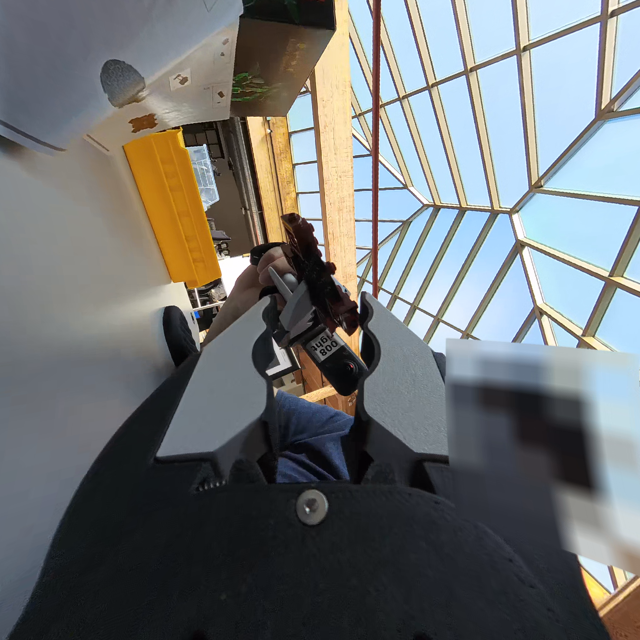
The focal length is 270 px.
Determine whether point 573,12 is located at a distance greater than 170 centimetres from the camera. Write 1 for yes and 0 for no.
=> 1
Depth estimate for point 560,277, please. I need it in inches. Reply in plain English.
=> The camera sees point 560,277 at a depth of 163.5 inches.
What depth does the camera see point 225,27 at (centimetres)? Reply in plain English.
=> The camera sees point 225,27 at a depth of 23.1 centimetres.
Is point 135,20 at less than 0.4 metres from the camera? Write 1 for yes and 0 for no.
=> 1
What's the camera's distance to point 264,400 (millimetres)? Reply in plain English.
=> Point 264,400 lies at roughly 76 millimetres from the camera.
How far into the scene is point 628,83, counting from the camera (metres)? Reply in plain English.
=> In camera coordinates, point 628,83 has a depth of 2.845 metres.
